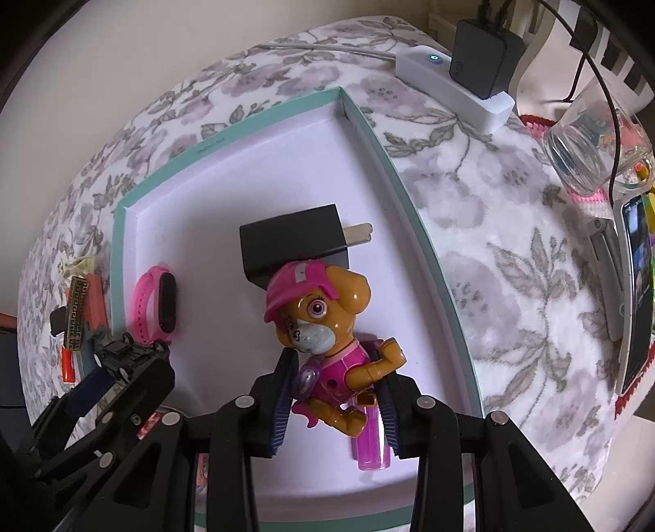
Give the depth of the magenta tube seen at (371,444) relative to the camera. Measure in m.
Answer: 0.124
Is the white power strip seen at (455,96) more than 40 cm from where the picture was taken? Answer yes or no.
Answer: no
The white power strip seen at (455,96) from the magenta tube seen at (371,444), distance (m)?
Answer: 0.267
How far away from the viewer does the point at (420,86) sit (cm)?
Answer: 17.0
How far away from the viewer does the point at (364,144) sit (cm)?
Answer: 16.3
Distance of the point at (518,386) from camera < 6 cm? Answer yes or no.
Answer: no
